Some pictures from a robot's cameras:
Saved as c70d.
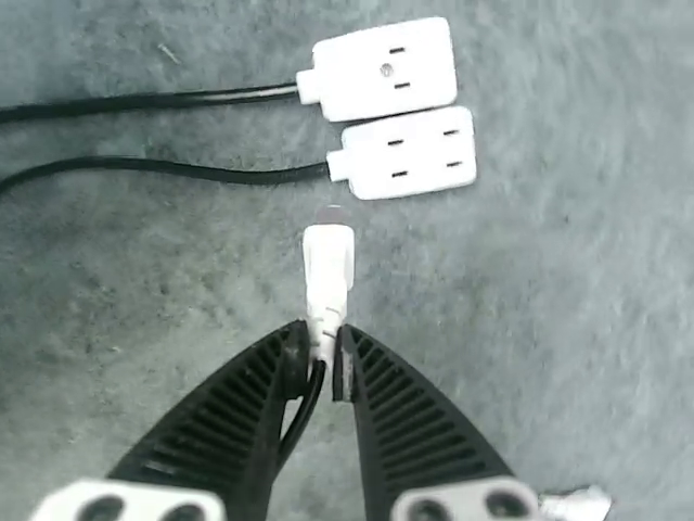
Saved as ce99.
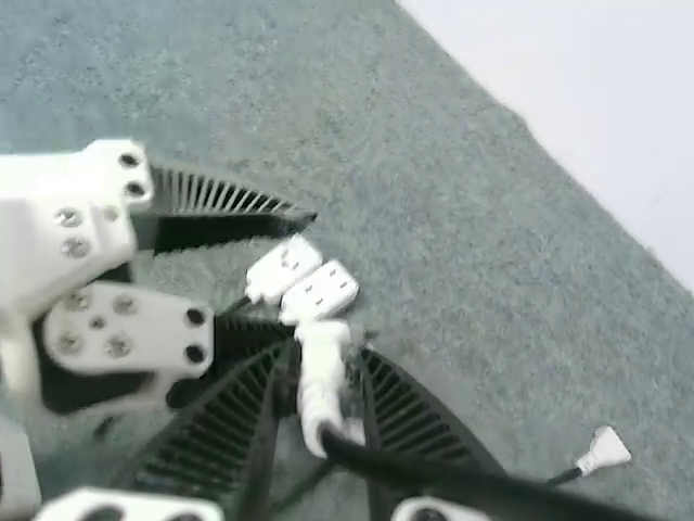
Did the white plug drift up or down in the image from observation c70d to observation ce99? Down.
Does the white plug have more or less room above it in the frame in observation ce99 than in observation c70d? More.
